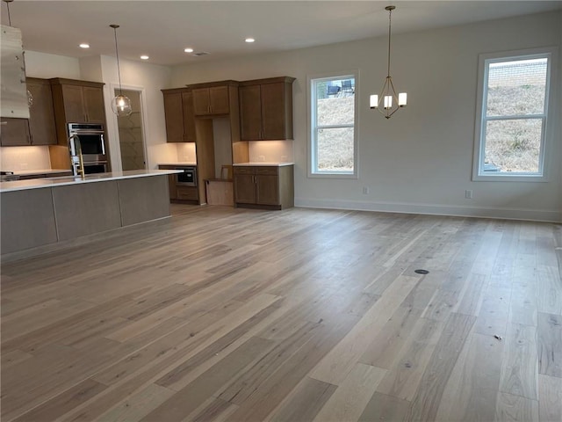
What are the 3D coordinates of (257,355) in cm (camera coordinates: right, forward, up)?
(-14, 243, -88)

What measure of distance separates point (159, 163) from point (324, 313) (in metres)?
7.04

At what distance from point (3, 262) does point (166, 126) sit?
17.3ft

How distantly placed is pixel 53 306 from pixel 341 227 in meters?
3.96

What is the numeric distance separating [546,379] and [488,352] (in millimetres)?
335

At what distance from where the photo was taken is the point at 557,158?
5844mm

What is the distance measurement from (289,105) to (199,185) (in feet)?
8.40

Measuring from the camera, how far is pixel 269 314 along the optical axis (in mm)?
3008

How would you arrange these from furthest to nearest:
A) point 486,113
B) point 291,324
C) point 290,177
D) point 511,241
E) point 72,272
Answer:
point 290,177
point 486,113
point 511,241
point 72,272
point 291,324

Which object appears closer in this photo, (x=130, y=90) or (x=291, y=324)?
(x=291, y=324)

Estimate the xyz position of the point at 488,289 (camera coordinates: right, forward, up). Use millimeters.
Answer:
(1777, 3410, -673)

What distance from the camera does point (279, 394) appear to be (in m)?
2.06

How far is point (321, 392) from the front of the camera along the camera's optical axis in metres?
2.06

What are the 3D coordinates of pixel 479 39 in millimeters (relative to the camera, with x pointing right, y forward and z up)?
(3057, 6125, 2639)

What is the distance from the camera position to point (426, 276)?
3.77 metres

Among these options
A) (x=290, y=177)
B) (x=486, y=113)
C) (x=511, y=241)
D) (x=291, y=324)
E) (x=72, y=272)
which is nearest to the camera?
(x=291, y=324)

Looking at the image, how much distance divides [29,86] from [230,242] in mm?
4800

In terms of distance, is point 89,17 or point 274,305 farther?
point 89,17

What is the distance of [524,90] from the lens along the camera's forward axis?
5.98 meters

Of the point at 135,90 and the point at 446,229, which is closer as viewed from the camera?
the point at 446,229

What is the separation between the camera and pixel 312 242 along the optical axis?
5.17 m

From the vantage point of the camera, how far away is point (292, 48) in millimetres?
7574

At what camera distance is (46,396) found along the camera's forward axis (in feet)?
6.84
